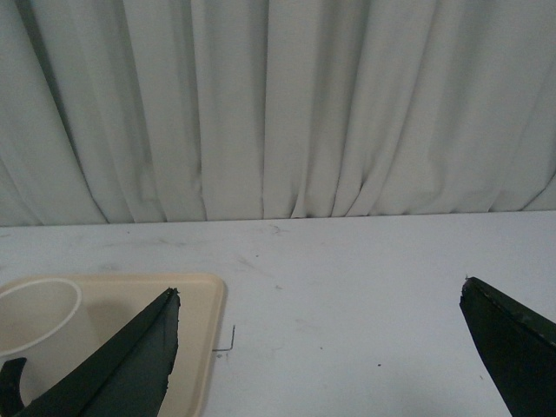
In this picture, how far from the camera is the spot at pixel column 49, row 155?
51.5 cm
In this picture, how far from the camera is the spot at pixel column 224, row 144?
51.2 cm
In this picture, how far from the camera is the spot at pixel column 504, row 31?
44.4 cm
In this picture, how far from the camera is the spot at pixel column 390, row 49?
43.8 cm
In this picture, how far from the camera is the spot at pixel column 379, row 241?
56.3 cm
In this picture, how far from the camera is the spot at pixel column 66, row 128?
50.4 cm
